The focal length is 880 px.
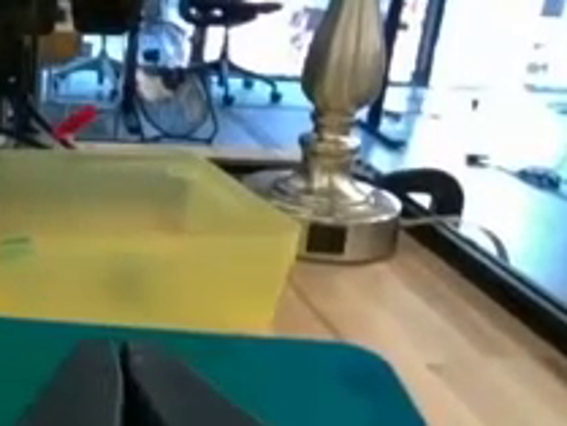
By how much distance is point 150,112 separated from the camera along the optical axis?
368.2 centimetres

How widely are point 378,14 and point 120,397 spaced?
2.068 feet

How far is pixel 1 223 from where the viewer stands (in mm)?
629

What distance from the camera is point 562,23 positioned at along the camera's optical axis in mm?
4620

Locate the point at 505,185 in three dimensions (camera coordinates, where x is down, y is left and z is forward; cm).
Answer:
(-11.5, -93.3, 424.3)

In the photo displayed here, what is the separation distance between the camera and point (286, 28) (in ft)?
13.634

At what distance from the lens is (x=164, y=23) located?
3914 mm

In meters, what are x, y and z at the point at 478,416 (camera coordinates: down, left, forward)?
(0.106, -0.097, 0.496)

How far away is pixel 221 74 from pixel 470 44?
49.45 inches

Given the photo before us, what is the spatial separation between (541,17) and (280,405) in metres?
4.466

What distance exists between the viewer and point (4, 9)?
0.511 metres

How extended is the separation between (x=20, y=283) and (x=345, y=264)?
0.906 ft

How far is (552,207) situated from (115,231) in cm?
356.8

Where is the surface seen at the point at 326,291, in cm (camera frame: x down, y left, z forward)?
(5.3, -2.6, 62.4)

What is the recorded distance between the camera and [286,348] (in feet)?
1.296

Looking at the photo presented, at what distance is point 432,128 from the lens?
4.363m

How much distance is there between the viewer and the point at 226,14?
12.949ft
